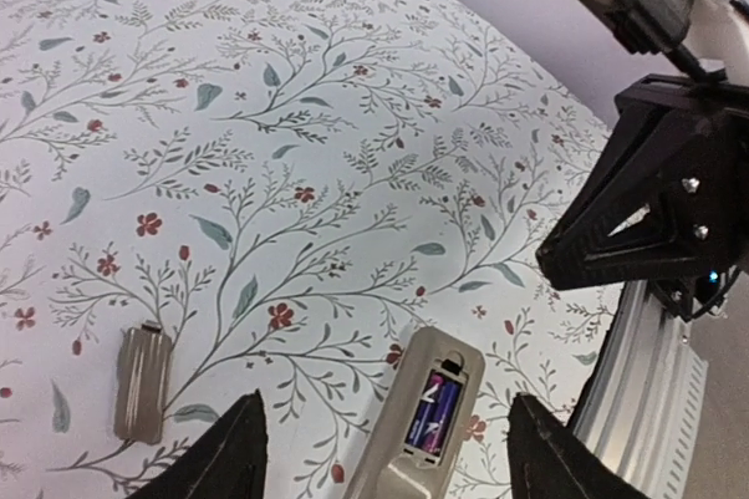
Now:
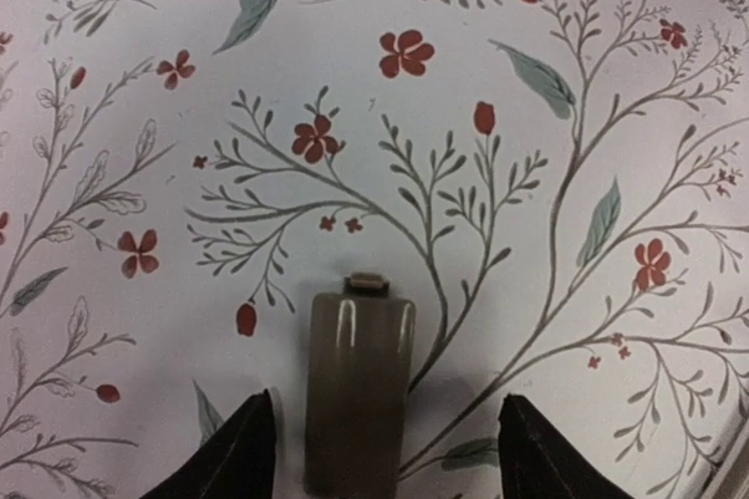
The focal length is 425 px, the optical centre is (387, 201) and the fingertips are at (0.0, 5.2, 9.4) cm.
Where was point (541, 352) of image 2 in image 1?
[217, 360]
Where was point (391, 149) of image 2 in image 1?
[140, 269]
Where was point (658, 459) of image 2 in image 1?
[314, 424]
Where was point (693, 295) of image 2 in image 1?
[314, 330]
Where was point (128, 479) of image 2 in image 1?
[15, 442]
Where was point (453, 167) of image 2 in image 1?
[168, 275]
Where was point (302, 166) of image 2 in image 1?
[101, 277]
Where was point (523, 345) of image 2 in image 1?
[207, 356]
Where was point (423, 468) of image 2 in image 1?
[164, 421]
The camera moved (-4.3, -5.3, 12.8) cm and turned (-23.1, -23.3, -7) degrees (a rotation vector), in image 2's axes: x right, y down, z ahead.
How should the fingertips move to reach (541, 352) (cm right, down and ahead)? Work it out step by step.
Match in image 1: (217, 360)
Lens distortion: large, but it mostly cancels out here
With the camera's turn undone = (217, 360) rotated by (23.1, 23.3, 7) degrees = (398, 166)
Disparity in y = 166 - 352 = -186 px
Pixels from centre = 166 - 201 = -35 px
Depth = (focal length · move down - pixels from centre · move ahead) / disparity = (425 · (-5.3) - (-35) · 12.8) / (-186) = (-2252.5 - (-448)) / (-186) = -1804.5 / (-186) = 9.7 cm
Right of the camera ≈ 3.9 cm
Down from the camera ≈ 3.8 cm
Offset = (right, down, depth) - fingertips = (3.9, 3.8, 9.7) - (0.0, 5.2, 9.4) = (3.9, -1.4, 0.3) cm
If I closed now, would that point be between the fingertips? maybe
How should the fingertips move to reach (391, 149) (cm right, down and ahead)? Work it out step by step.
Match in image 1: (140, 269)
Lens distortion: too large to triangulate
Depth ≈ 11.1 cm
Right of the camera = (x - centre x) · depth / focal length = (391 - 387) · 11.1 / 425 = 0.1 cm
Down from the camera = (y - centre y) · depth / focal length = (149 - 201) · 11.1 / 425 = -1.4 cm
Offset = (right, down, depth) - fingertips = (0.1, -1.4, 11.1) - (0.0, 5.2, 9.4) = (0.1, -6.6, 1.7) cm
If I closed now, would that point be between the fingertips? no
